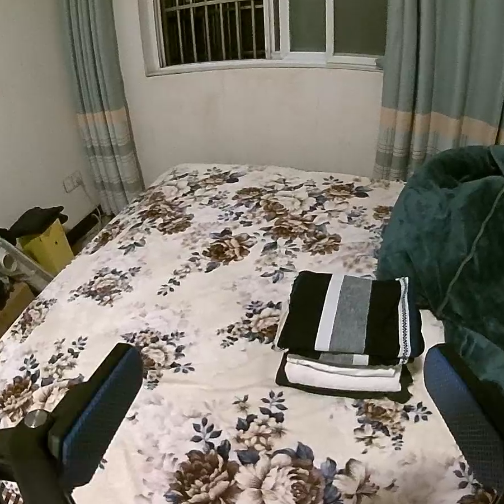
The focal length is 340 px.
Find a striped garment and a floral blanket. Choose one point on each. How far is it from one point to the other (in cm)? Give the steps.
Striped garment: at (339, 320), depth ≈ 67.0 cm
Floral blanket: at (227, 481), depth ≈ 55.9 cm
Offset across the image ≈ 38.9 cm
Depth offset = 67.0 - 55.9 = 11.1 cm
Total distance = √(offset across the image² + depth offset²) = √(38.9² + 11.1²) = 40.5 cm
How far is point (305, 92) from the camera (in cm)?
158.8
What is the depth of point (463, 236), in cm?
86.2
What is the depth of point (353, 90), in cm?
150.6
